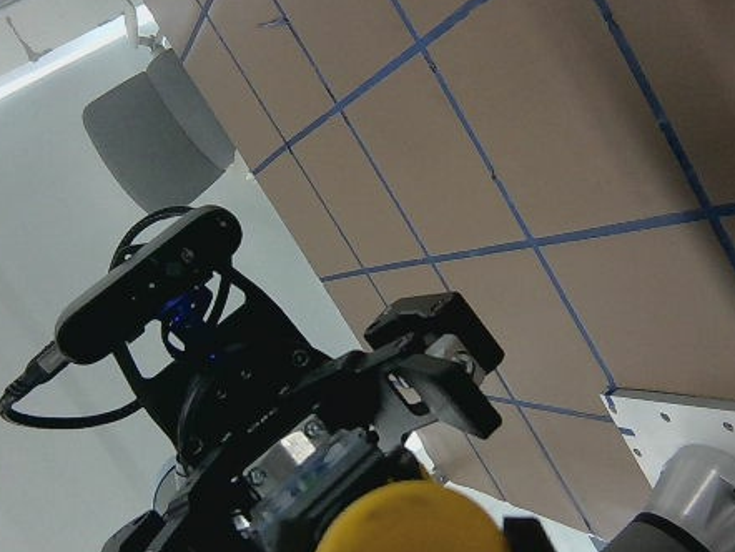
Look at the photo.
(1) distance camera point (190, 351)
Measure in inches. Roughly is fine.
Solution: Close to 12 inches.
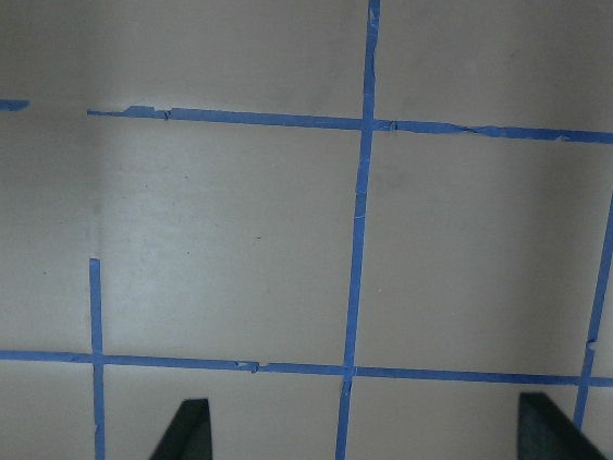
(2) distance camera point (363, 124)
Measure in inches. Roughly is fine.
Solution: Close to 18 inches.
